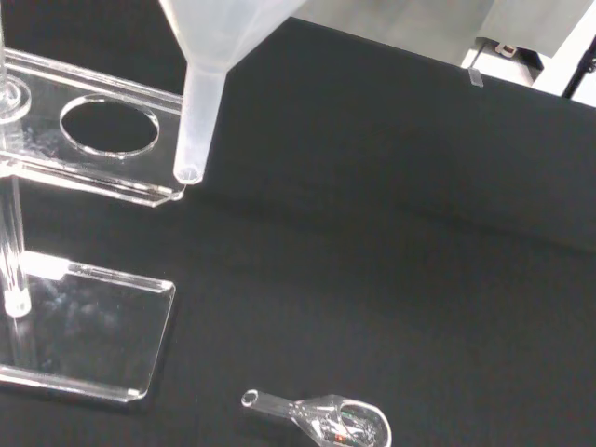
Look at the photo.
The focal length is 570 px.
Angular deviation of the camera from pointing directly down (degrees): 46
